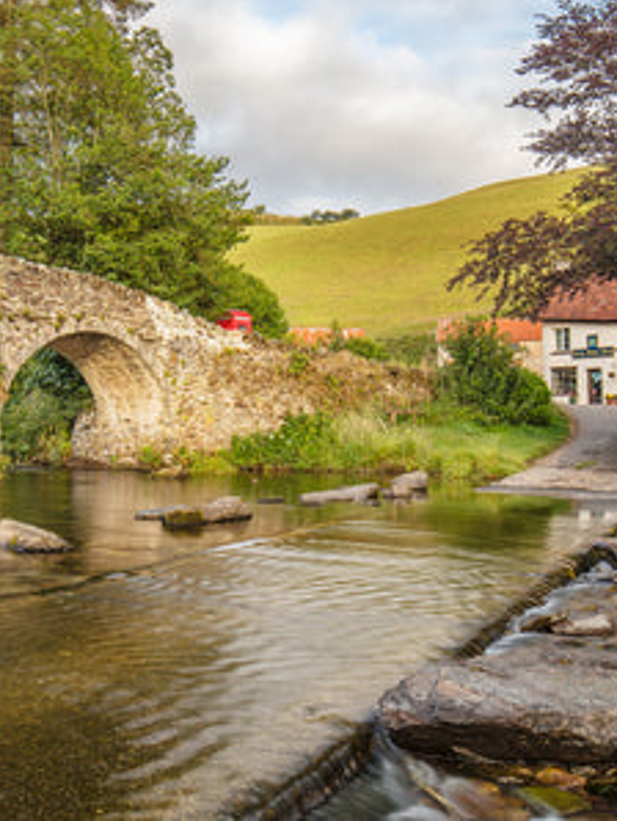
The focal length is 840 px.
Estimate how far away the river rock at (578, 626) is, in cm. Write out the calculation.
Edge pixels: (551, 627), (614, 627)
Real size ~ 37.8 cm
Apparent size = 614 - 551 = 63 px
Distance from the camera = focal length * real size / apparent size = 840 * 37.8 / 63 = 504.0 cm
